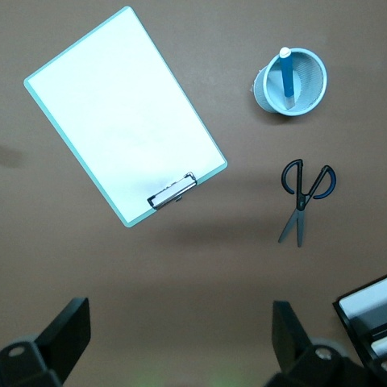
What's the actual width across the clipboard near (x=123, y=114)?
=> 22.1 cm
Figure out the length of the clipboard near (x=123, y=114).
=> 30.9 cm
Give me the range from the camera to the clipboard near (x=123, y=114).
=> 53.5 cm
